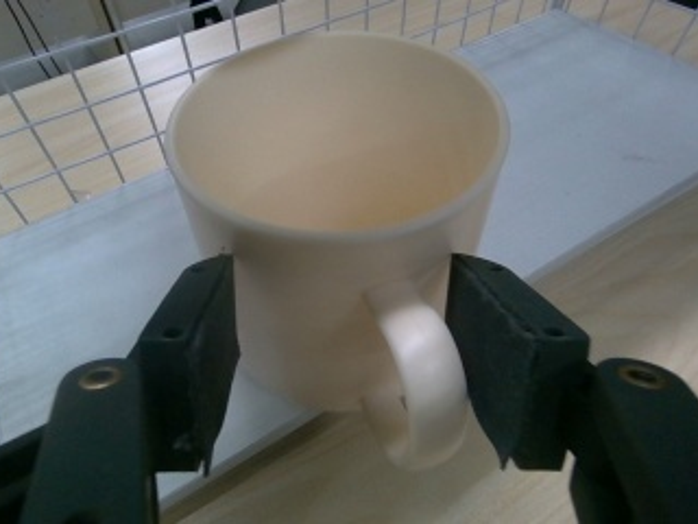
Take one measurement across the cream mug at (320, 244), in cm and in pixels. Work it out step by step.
Real size ≈ 12.5 cm
Opposite edges: (297, 401), (352, 33)
Apparent size = √((352 - 297)² + (401 - 33)²) = 372 px
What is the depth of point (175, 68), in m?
0.340
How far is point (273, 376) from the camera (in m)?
0.156
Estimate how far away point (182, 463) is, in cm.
7.4
